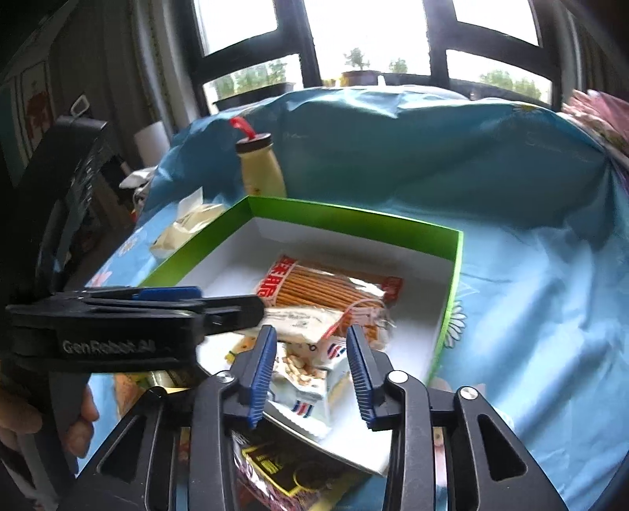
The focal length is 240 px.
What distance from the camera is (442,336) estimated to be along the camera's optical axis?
0.122m

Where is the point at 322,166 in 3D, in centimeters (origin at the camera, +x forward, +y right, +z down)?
(42.4, 1.9, -19.2)

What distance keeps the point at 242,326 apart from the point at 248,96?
1.328 m

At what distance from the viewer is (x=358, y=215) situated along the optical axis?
0.241 metres

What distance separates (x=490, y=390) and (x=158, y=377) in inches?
10.31

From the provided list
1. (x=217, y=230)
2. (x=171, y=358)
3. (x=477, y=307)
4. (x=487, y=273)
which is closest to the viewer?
(x=171, y=358)

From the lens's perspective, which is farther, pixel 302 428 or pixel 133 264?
pixel 133 264

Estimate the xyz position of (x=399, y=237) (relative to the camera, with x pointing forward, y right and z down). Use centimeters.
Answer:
(23.0, 8.7, -3.1)

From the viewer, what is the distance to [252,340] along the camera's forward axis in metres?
0.206

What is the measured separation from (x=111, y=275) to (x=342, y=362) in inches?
18.53

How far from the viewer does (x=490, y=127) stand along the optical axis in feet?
0.933

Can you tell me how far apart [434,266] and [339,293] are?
0.330ft

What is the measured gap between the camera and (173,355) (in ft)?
0.224

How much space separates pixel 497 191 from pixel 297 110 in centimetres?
40.6

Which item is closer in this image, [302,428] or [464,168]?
[302,428]

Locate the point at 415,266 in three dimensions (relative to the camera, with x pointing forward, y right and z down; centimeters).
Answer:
(23.5, 10.7, -0.3)

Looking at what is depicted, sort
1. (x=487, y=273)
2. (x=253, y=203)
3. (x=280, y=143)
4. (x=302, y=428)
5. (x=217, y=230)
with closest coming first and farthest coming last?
(x=302, y=428) → (x=487, y=273) → (x=217, y=230) → (x=253, y=203) → (x=280, y=143)

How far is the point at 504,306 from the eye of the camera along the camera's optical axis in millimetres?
190

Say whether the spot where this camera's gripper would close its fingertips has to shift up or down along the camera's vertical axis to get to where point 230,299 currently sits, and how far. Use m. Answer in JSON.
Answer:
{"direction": "up", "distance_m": 0.021}

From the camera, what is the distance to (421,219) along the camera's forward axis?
0.324 m

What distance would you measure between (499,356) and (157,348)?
0.240 metres

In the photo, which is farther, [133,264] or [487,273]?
[133,264]

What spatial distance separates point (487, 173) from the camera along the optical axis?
0.302 m

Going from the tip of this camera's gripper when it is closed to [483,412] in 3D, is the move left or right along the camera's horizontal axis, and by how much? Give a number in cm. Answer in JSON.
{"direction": "right", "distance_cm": 5.3}

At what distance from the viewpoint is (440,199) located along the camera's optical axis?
338 millimetres

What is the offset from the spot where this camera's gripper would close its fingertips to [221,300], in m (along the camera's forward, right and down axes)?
(-0.018, -0.045, -0.021)

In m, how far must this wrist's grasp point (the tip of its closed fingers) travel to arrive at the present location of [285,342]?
0.039
